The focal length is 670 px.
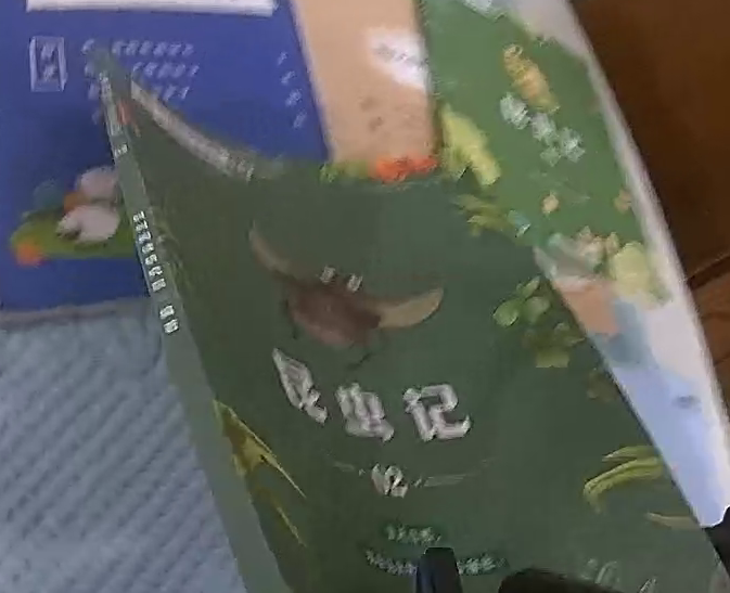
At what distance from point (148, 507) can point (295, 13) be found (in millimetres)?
246

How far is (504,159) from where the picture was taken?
0.348m

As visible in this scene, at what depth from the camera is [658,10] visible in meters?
0.562

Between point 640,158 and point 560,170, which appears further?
point 640,158

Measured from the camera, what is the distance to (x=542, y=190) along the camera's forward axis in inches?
14.07

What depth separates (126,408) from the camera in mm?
199

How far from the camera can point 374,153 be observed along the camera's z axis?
1.000 ft

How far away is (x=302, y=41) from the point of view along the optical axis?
0.310 metres

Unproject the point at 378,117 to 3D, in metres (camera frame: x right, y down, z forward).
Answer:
(0.006, -0.087, 0.317)

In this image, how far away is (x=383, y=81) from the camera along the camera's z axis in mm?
331

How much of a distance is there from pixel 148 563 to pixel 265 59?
219mm

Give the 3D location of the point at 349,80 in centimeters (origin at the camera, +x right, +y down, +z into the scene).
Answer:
(-0.7, -10.6, 31.7)

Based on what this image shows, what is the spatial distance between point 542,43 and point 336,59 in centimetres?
20.3

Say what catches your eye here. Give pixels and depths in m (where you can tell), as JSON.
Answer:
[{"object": "blue book", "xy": [28, 134], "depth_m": 0.216}, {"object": "tan book", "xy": [359, 54], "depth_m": 0.331}, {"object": "dark green book", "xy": [376, 368]}]

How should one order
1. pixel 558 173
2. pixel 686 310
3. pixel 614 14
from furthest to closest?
pixel 614 14
pixel 686 310
pixel 558 173

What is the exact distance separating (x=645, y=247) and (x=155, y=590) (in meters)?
0.358

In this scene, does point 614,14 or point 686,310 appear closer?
point 686,310

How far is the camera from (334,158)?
28.8 centimetres
